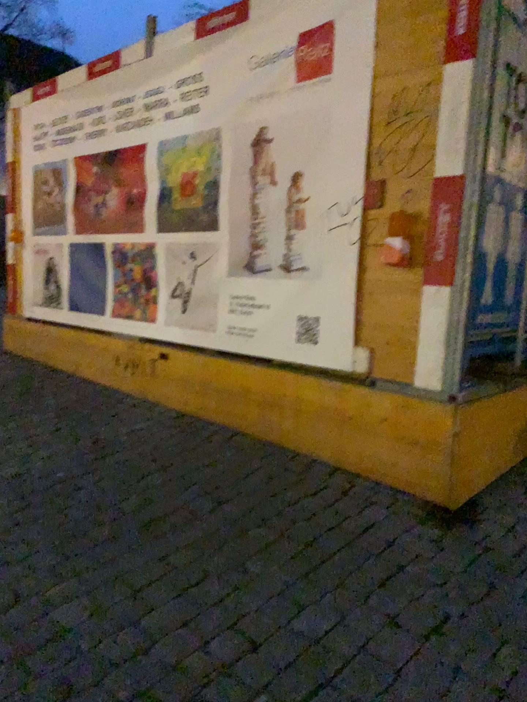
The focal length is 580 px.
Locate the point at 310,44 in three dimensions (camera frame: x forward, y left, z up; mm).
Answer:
(3178, -261, 1634)

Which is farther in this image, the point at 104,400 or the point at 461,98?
the point at 104,400

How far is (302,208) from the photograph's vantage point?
10.8 feet

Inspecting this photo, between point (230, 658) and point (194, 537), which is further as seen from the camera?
point (194, 537)

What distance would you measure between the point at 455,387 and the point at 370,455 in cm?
60

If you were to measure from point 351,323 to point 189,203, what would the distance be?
5.06 feet

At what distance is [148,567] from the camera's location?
87.2 inches

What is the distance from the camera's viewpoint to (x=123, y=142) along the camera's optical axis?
14.7 feet

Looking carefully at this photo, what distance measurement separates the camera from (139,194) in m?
4.36

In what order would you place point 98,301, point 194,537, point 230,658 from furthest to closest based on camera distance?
point 98,301 > point 194,537 > point 230,658

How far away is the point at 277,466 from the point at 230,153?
1.94m

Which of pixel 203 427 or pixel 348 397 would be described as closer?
pixel 348 397

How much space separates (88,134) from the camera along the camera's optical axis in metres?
4.86

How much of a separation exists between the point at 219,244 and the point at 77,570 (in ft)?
7.29

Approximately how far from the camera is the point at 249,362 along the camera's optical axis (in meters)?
3.67

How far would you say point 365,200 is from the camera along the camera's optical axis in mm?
3018

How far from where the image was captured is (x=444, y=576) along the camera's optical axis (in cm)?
223

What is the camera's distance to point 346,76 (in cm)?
304

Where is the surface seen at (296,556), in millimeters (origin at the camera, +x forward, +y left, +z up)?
(2334, -136, -855)

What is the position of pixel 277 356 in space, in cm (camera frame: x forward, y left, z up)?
(352, -9, -8)

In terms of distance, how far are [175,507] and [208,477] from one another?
0.36 metres

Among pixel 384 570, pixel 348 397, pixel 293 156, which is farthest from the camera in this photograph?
pixel 293 156

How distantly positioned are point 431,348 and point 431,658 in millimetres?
1410
